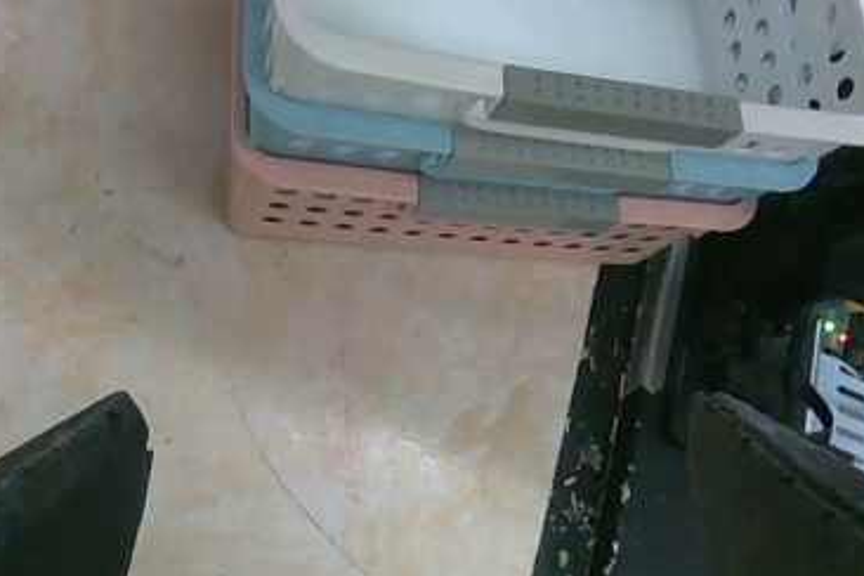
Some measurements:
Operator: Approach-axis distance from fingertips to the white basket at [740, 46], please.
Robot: 0.243 meters.
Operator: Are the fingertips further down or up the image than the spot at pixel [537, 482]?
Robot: Up.
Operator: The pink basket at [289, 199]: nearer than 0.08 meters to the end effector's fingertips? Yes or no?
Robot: No.
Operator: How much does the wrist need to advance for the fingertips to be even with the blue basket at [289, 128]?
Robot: 0.129 meters.
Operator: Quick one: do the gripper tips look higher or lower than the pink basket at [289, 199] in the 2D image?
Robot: Lower.
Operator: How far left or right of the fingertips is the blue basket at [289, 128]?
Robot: Left: 0.038 meters.
